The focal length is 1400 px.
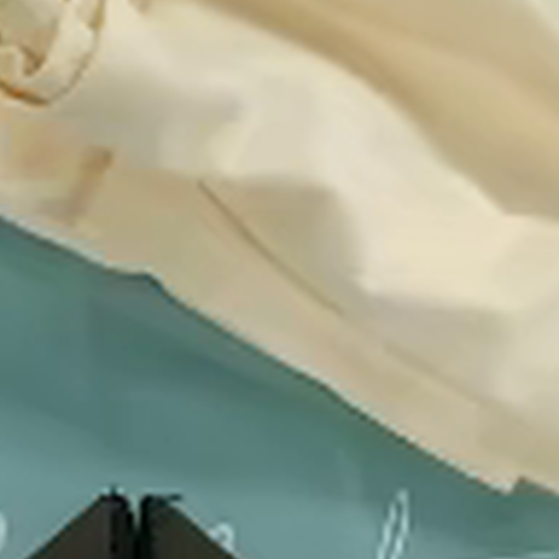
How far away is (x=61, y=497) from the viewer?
0.36 meters

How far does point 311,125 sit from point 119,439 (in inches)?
3.80

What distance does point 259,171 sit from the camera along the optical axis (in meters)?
0.34

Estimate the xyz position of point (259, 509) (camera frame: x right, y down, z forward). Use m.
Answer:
(-0.006, 0.065, 0.392)

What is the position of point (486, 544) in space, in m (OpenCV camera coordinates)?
(0.064, 0.082, 0.437)

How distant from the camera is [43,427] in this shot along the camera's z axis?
0.36 meters

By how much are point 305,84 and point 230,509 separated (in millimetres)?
118

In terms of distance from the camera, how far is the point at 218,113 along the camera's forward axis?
33.6cm

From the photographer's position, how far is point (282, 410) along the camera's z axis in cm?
39.9

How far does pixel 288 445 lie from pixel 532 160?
113mm

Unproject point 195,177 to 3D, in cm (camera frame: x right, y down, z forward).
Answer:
(-2.1, -2.5, 34.4)

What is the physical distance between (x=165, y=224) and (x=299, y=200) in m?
0.04

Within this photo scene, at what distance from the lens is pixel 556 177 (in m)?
0.43

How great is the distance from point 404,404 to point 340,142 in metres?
0.08

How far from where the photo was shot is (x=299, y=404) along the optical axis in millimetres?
402

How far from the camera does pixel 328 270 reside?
366 millimetres

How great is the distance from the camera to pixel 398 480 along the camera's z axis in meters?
0.42

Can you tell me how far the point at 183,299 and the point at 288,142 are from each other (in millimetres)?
53
